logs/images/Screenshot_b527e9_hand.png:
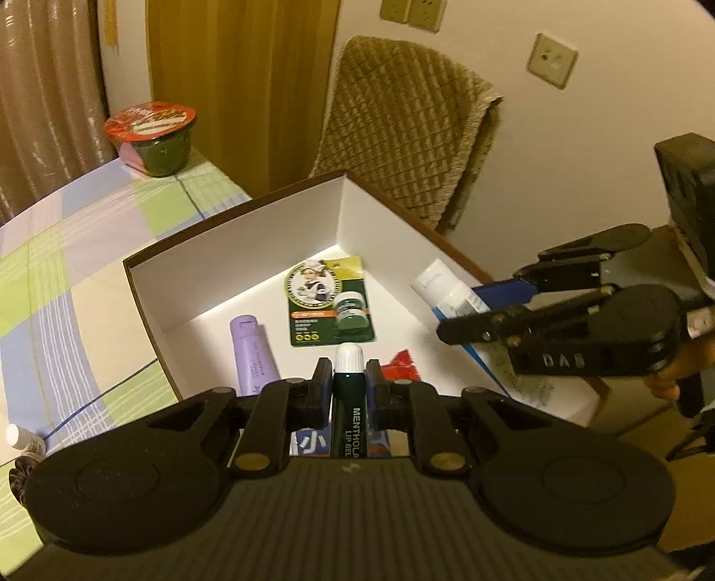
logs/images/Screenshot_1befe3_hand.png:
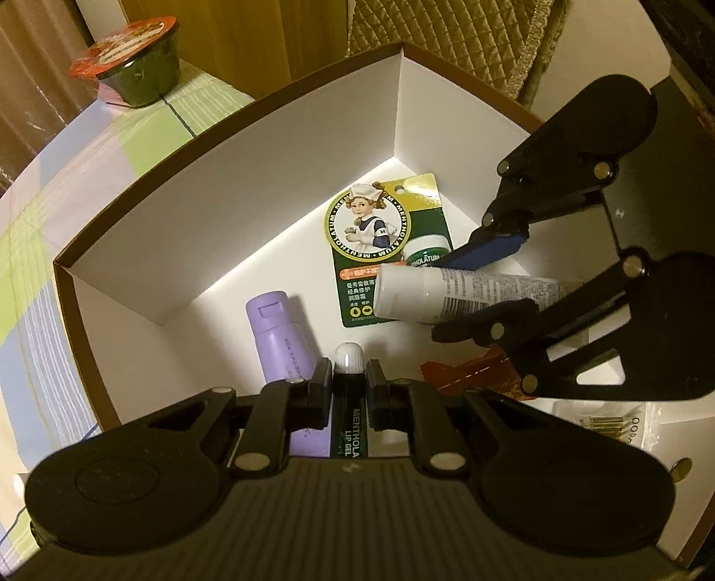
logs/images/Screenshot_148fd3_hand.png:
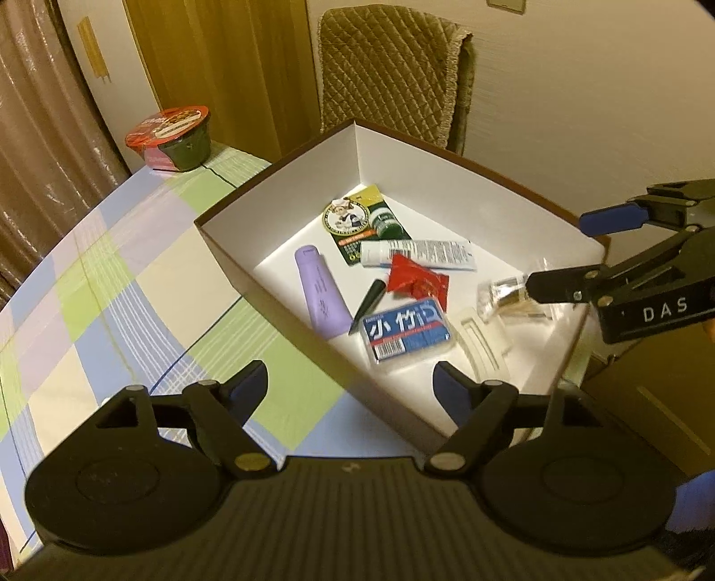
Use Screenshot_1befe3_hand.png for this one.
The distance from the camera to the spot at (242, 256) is 24 cm.
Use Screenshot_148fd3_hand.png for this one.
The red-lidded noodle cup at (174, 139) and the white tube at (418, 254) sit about 45 cm from each other.
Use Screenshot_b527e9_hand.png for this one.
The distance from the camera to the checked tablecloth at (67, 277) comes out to 33 cm.
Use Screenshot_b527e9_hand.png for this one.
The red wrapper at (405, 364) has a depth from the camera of 31 cm.
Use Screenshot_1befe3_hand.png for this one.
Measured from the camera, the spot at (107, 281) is 15 cm away.
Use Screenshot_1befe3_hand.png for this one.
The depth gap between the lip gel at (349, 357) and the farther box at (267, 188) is 5 cm.
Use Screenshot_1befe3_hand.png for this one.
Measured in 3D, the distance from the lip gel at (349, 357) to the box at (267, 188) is 12 cm.
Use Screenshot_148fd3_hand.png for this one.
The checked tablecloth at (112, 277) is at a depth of 43 cm.
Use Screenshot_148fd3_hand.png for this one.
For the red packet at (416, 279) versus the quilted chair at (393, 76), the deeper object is the quilted chair.
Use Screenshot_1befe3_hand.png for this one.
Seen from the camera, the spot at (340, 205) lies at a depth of 25 cm.
